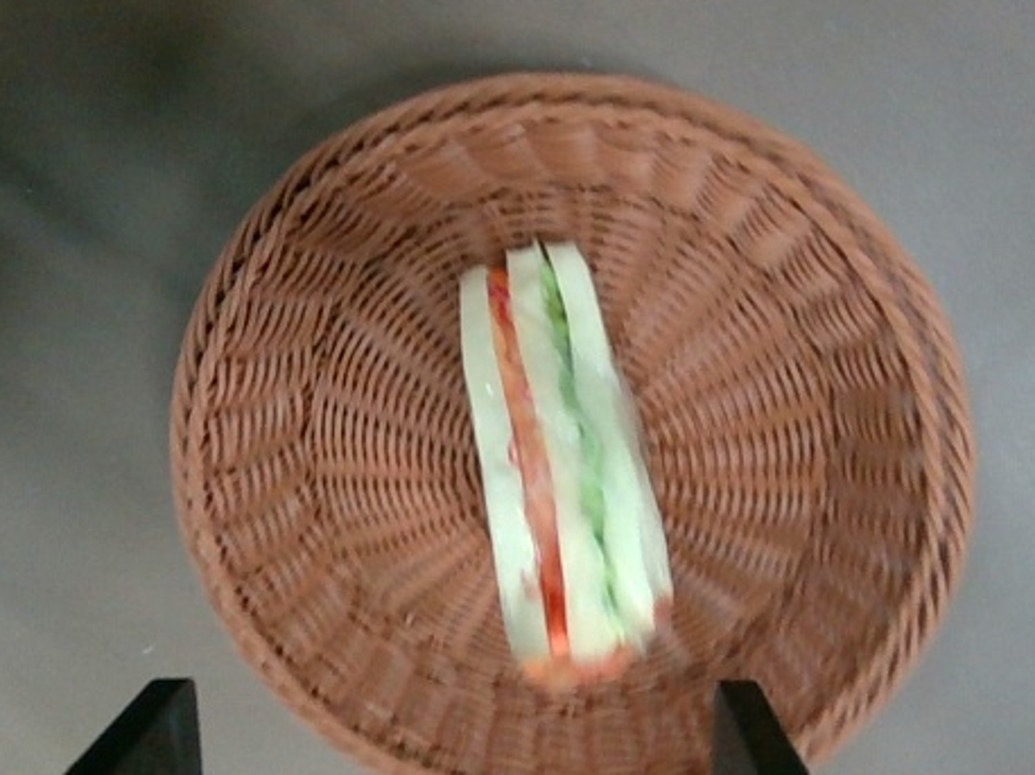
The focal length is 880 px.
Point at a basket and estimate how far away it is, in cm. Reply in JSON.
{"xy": [299, 536], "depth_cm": 38.0}
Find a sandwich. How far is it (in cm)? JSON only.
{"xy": [561, 466], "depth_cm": 27.8}
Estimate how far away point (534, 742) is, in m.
0.38
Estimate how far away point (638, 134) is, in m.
0.29
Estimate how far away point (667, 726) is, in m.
0.36
